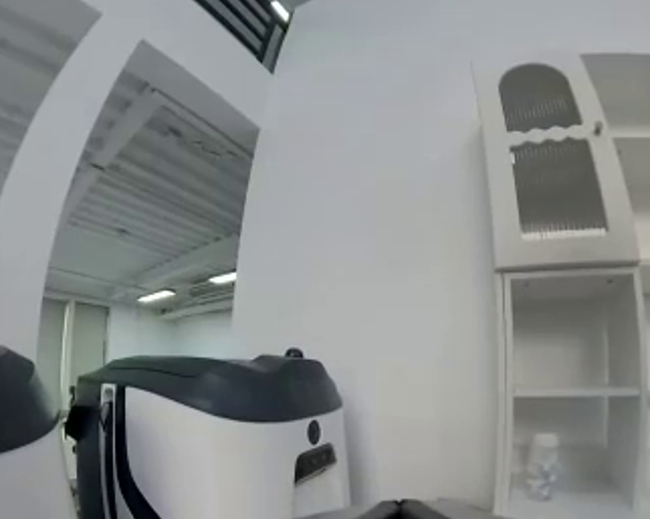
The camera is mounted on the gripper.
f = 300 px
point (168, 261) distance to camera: 4.4m
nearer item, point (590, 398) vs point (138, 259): point (590, 398)
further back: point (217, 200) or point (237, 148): point (217, 200)
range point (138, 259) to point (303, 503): 4.6m
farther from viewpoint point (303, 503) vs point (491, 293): point (491, 293)
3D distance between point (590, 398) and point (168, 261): 4.8m
